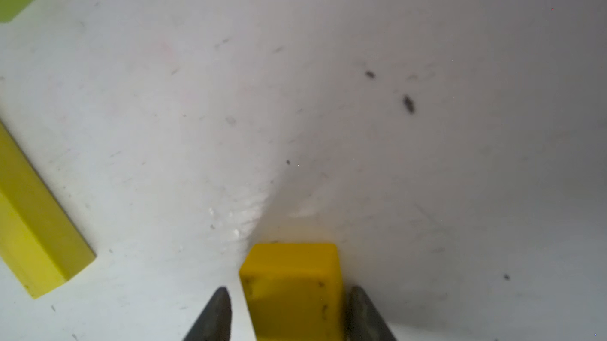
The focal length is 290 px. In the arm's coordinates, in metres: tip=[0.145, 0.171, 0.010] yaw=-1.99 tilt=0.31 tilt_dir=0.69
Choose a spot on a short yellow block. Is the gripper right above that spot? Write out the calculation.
Short yellow block: at (293, 285)
Where the gripper would land: (284, 303)
Error right in the picture ≈ 0.006 m
Error up in the picture ≈ 0.017 m
Picture right, in the arm's axes = (cos(yaw), sin(yaw)) = (cos(-1.99), sin(-1.99)) = (-0.407, -0.913)
Picture up, in the arm's axes = (-sin(yaw), cos(yaw)) = (0.913, -0.407)
Move = error right * picture right + error up * picture up = 0.006 * (-0.407, -0.913) + 0.017 * (0.913, -0.407) = (0.013, -0.012) m
Target = tip + move = (0.145, 0.171) + (0.013, -0.012) = (0.158, 0.159) m
Distance to move = sqrt(0.013^2 + (-0.012)^2) = 0.018 m
Lined up (within 0.02 m)? 0.018 < 0.02, so yes
